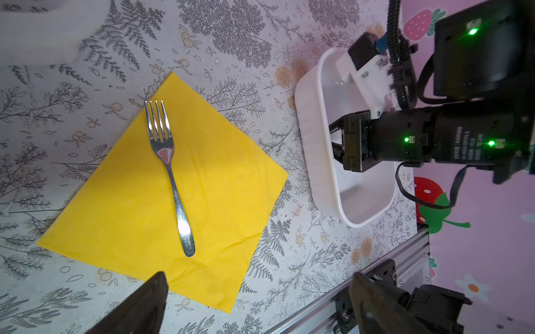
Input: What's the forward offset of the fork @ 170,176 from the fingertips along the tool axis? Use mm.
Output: Still 126 mm.
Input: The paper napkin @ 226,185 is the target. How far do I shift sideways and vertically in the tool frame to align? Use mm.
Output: You'd move 41 mm to the left and 33 mm down.
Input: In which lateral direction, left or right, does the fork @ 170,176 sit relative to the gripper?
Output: Left, judging by the image.
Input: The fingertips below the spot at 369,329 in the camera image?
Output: No.
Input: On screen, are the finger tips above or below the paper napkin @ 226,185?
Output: In the 2D image, the finger tips are below the paper napkin @ 226,185.
